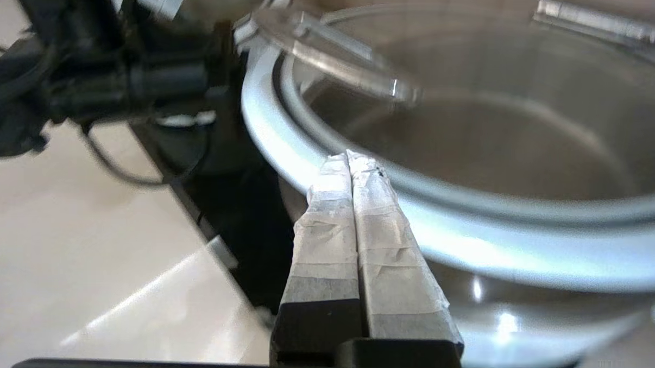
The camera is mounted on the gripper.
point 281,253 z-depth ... 36.6 centimeters.
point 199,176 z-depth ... 46.2 centimeters.
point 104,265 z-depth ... 38.9 centimeters.
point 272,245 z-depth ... 37.4 centimeters.
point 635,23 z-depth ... 30.7 centimeters.
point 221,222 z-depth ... 40.3 centimeters.
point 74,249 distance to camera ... 41.3 centimeters.
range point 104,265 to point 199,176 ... 15.1 centimeters.
